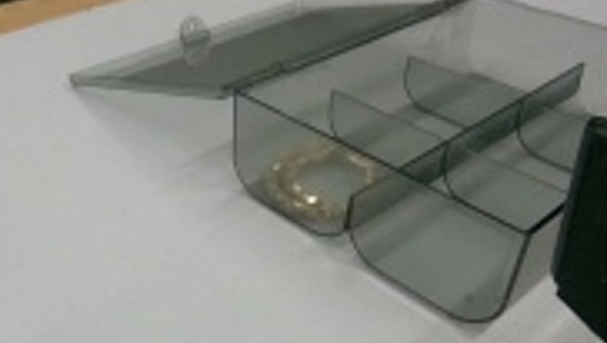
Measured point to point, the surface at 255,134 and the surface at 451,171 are 0.08 meters apart.
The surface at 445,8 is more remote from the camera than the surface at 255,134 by 0.10 meters.
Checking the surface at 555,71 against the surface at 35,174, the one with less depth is the surface at 35,174.
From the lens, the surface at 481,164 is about 0.30 meters away.
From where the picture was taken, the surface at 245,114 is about 0.29 meters away.
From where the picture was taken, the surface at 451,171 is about 0.31 meters away.
